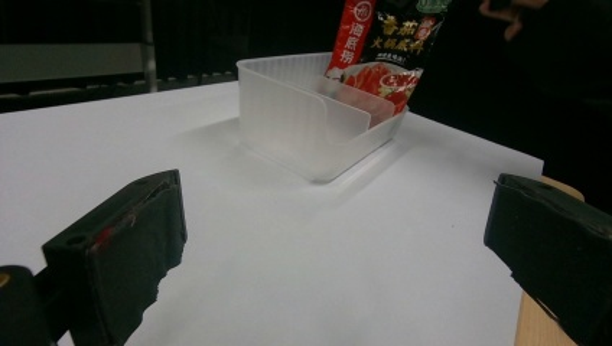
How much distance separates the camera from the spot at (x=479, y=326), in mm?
213 millimeters.

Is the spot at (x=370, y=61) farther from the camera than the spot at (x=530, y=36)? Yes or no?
Yes.

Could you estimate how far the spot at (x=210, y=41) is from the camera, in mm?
1863 millimeters.

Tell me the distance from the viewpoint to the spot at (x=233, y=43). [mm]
1796 millimeters.

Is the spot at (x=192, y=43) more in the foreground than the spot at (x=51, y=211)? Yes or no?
No.

